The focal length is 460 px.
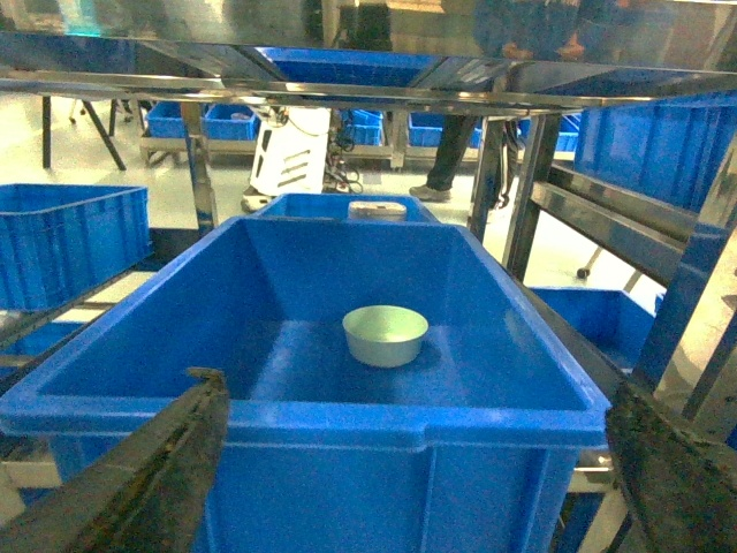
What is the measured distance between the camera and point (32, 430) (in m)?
0.25

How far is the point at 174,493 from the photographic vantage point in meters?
0.08

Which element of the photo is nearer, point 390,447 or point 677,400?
point 390,447

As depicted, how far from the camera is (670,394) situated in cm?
44.2

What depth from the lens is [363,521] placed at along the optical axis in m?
0.29

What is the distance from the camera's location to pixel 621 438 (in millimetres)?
94

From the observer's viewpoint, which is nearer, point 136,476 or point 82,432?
point 136,476

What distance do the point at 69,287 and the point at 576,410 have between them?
83.9 cm

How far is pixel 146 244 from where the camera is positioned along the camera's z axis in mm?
1089

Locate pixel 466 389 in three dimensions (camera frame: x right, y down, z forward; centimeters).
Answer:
(11.3, 12.8, 56.8)

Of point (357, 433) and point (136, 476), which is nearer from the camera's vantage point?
point (136, 476)

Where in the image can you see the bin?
(151, 369)

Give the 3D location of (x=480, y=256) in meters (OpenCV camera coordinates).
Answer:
(0.129, -0.036, 0.564)

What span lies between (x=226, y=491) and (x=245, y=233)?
1.549 feet

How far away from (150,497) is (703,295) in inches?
17.30

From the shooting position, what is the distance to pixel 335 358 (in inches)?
25.23

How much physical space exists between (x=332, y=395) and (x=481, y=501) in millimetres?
297

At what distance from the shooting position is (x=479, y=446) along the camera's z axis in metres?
0.27
